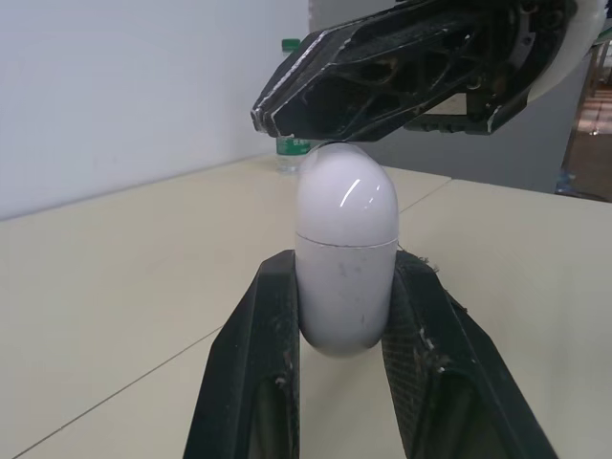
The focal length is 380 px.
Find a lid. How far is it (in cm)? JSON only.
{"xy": [347, 195], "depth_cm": 7.0}
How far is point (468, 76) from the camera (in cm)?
9.8
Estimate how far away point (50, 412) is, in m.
0.219
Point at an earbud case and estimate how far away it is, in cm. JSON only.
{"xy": [345, 239], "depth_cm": 6.9}
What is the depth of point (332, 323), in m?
0.075
